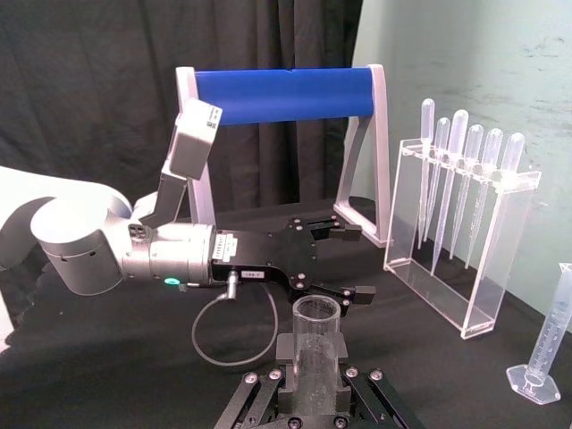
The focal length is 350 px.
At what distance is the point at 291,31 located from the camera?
85.4cm

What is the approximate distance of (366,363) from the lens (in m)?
0.369

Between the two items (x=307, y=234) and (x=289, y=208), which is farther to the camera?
(x=289, y=208)

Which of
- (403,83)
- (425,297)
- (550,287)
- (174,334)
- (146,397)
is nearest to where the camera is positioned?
(146,397)

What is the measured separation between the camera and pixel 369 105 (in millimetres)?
540

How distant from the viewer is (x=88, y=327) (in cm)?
42.4

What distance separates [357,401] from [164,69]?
1.138 metres

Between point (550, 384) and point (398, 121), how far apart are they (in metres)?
0.911

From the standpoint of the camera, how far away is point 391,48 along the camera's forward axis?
1083mm

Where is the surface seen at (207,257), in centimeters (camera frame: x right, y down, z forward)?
(-7.3, 3.4, 31.8)

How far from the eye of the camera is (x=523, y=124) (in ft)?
2.327

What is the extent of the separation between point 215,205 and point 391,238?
73.6 cm

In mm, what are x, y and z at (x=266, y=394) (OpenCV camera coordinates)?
(-9, 68, 137)

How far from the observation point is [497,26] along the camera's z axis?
73.3cm

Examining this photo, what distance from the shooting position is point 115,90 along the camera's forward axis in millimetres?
1066

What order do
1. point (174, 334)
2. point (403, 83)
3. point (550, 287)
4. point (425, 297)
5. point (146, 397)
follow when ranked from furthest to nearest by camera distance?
point (403, 83) > point (550, 287) > point (425, 297) > point (174, 334) > point (146, 397)

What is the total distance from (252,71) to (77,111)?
860mm

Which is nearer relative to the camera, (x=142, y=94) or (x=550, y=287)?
(x=550, y=287)

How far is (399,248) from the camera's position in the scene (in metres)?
0.523

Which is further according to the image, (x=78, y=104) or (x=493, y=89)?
(x=78, y=104)

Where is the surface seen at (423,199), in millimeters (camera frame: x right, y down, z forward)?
(184, -28, 482)

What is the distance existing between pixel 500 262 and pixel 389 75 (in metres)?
0.907

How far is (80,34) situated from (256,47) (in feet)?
1.707
